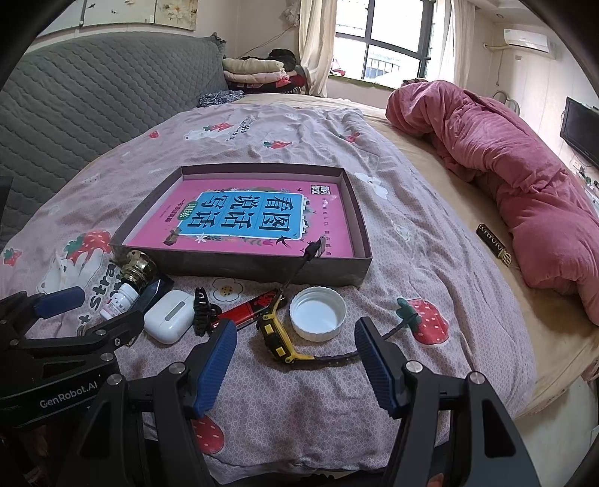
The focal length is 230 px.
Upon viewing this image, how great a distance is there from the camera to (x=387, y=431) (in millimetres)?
141

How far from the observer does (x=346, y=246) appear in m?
0.263

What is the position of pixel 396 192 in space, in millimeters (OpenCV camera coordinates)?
(191, -134, 398)

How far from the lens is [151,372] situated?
15.7 cm

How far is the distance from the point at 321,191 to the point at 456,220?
10.67 inches

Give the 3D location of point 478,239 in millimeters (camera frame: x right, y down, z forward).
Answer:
(343, -43, 334)

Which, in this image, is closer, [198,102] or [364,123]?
[364,123]

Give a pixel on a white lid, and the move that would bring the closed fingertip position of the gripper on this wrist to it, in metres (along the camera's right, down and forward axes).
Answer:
(318, 312), offset (0.019, 0.011, 0.081)

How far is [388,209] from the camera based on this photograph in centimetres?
34.0

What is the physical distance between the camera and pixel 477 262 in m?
0.273

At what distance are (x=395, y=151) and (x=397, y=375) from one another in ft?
2.331

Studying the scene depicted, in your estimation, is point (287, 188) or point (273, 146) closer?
point (287, 188)

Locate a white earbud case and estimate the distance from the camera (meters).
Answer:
(168, 317), 0.179 meters

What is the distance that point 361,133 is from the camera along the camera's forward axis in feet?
1.907

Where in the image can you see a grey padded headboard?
(75, 109)

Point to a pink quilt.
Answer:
(505,175)

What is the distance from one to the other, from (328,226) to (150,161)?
1.579ft

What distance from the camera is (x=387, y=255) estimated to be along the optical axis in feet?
0.858

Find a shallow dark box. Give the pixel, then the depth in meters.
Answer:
(357, 209), 0.283 meters

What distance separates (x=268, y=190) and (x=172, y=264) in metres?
0.200

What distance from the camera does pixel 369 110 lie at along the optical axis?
1208 mm

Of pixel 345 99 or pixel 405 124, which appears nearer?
pixel 405 124
